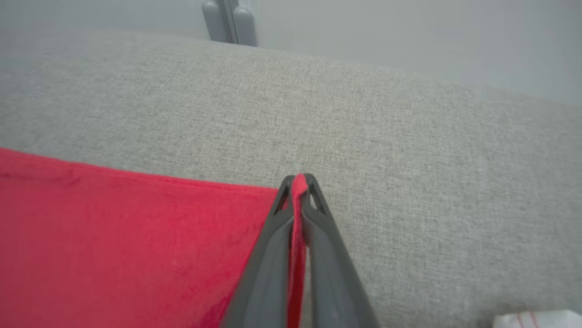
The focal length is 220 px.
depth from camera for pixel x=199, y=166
135 millimeters
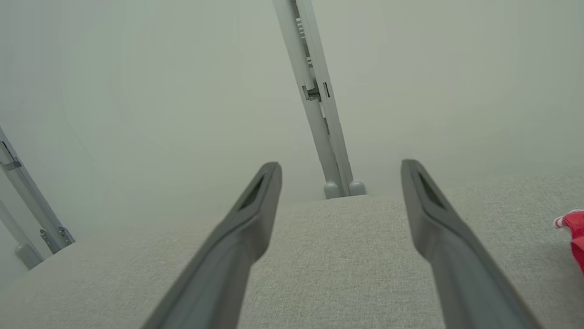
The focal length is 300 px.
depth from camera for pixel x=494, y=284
58 millimeters
